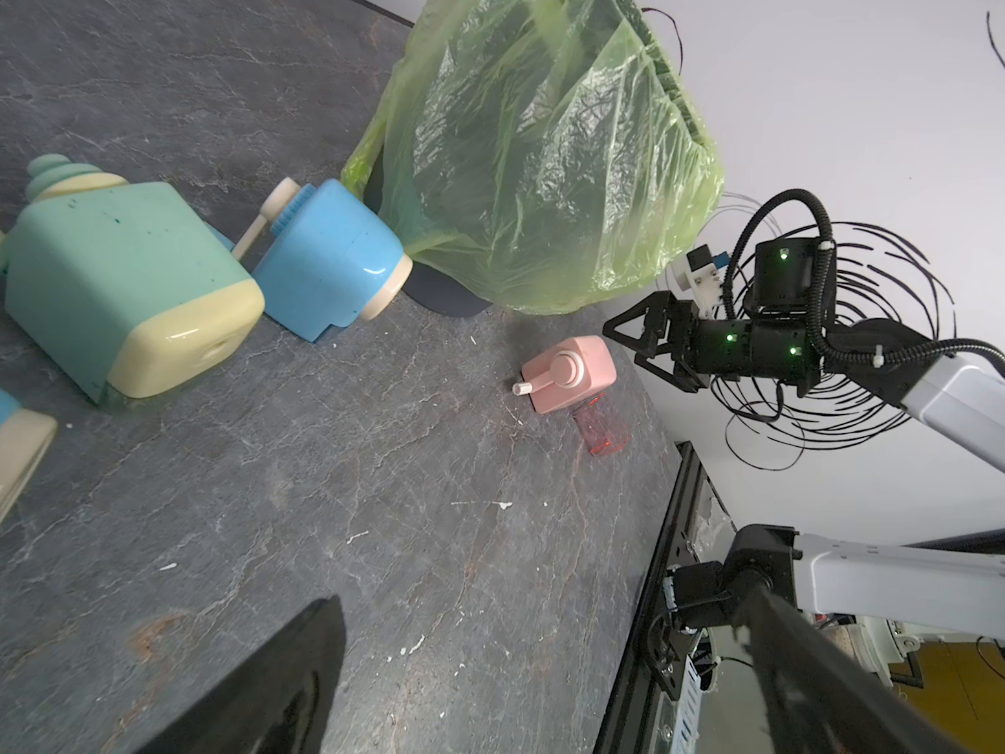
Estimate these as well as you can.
Which is nearer to the camera, would you say: the green bag or the green-and-yellow sharpener at (134, 297)?
=> Pretty sure it's the green-and-yellow sharpener.
What is the depth value of the pink pencil sharpener at (570, 372), in centimetres?
=> About 41.9 cm from the camera.
How wide is the pink pencil sharpener at (570, 372), so I know how far to open the claw, in centimetres?
=> Roughly 5.7 cm.
